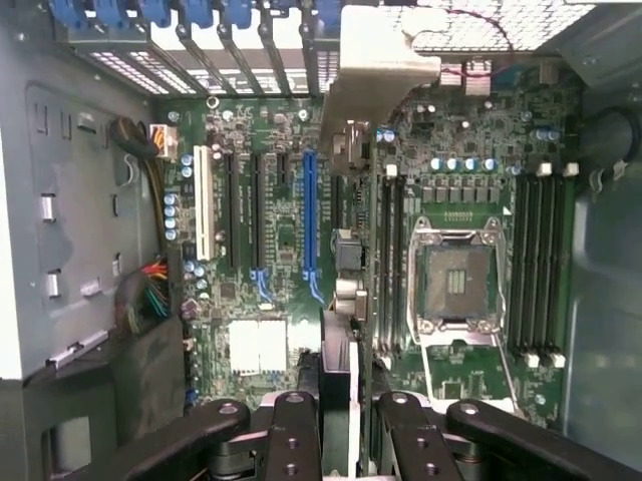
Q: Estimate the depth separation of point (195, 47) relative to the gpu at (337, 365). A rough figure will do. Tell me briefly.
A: 9 cm.
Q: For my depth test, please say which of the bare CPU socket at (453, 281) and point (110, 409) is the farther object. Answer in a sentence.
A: The bare CPU socket at (453, 281) lies farther out.
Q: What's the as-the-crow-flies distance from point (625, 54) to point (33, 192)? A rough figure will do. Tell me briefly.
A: Straight line: 31 cm.
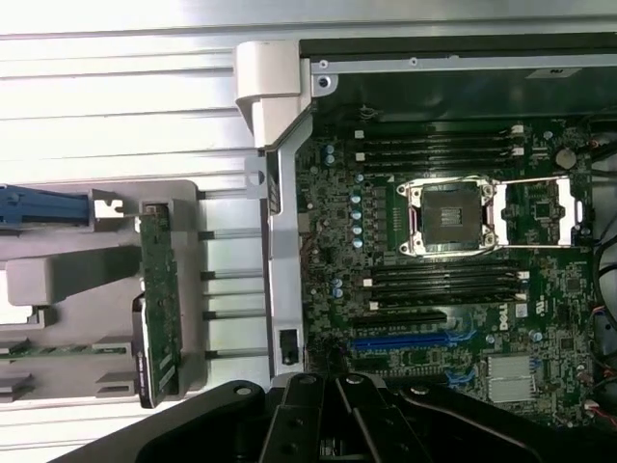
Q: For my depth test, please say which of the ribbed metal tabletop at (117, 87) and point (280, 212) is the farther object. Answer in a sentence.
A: The ribbed metal tabletop at (117, 87) lies farther out.
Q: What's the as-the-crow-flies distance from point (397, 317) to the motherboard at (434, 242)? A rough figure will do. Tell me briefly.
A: Straight line: 8 cm.
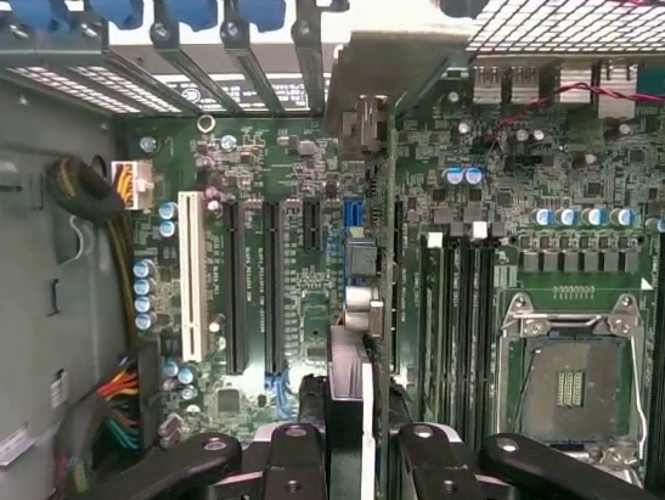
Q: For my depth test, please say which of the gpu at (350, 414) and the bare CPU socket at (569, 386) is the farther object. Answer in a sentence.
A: The bare CPU socket lies farther out.
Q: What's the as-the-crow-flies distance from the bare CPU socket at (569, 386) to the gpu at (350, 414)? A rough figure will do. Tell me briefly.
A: Straight line: 19 cm.
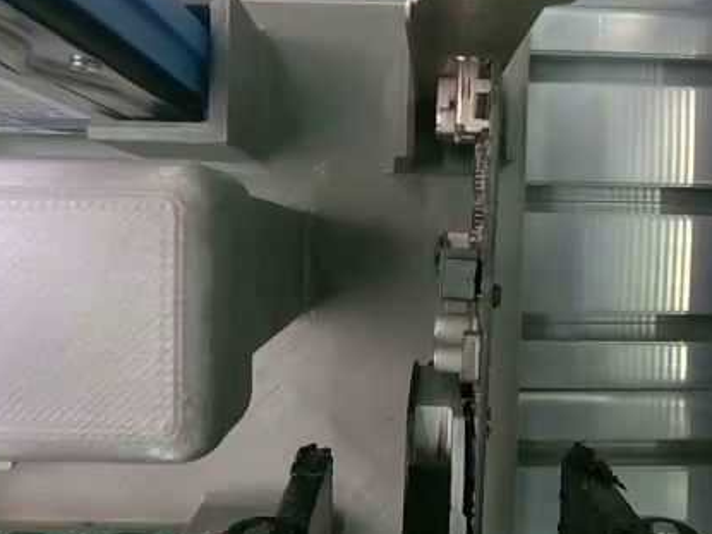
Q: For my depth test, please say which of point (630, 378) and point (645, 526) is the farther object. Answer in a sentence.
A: Point (630, 378) lies farther out.
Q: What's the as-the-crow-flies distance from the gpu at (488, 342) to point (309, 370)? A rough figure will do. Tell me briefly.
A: Straight line: 9 cm.
